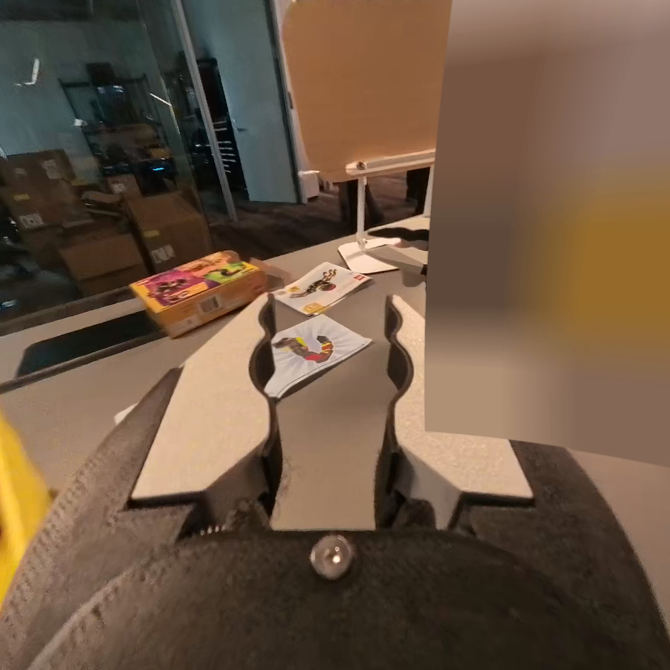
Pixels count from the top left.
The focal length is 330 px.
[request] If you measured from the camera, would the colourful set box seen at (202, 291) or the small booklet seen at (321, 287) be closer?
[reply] colourful set box
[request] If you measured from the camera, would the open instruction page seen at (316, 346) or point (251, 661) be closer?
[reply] point (251, 661)
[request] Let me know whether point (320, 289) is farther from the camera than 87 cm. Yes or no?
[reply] no
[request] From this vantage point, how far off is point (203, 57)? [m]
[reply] 3.915
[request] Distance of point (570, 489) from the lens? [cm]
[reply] 6.4
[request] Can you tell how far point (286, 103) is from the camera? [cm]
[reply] 368.9
